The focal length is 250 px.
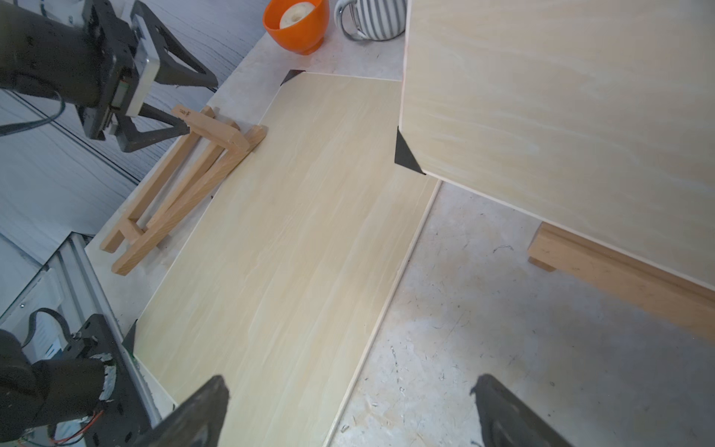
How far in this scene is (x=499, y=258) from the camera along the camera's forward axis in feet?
0.735

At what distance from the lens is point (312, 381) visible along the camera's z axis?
241 mm

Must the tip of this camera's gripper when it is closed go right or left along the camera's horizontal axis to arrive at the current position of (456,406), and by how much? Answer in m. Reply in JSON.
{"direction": "right", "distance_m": 0.082}

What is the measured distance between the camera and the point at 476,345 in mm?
208

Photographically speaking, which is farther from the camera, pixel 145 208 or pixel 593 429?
pixel 145 208

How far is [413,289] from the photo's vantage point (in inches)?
9.40

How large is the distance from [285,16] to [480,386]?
521 mm

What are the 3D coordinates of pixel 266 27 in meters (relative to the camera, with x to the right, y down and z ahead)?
(-0.130, -0.295, 0.376)

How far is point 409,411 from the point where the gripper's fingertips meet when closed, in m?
0.149

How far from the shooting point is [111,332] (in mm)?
348

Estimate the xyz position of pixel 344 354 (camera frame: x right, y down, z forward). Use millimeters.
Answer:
(-8, 105, 239)

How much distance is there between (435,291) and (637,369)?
141 mm

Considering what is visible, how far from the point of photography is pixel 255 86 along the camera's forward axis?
0.443 m

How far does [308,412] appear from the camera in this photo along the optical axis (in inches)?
9.17

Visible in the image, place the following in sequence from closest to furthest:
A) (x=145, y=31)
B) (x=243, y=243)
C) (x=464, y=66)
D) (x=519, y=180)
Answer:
(x=464, y=66) → (x=519, y=180) → (x=145, y=31) → (x=243, y=243)

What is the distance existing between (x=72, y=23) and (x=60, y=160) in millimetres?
343

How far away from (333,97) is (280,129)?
90 millimetres

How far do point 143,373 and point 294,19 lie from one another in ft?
1.710

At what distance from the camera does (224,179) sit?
38.4cm

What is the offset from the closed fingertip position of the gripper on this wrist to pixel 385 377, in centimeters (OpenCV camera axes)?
(2.8, 6.5, 12.7)

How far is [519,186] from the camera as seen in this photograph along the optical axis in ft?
0.566

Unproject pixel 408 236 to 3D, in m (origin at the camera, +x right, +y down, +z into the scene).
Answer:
(0.057, -0.001, 0.256)

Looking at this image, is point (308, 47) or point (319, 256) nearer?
point (319, 256)

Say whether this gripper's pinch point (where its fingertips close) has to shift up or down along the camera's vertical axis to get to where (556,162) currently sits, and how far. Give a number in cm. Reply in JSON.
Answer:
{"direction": "up", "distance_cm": 9.3}

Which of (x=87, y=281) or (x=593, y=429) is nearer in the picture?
(x=593, y=429)

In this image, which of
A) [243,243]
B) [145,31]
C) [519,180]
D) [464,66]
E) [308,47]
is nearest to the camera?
[464,66]

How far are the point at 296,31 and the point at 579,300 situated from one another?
458mm
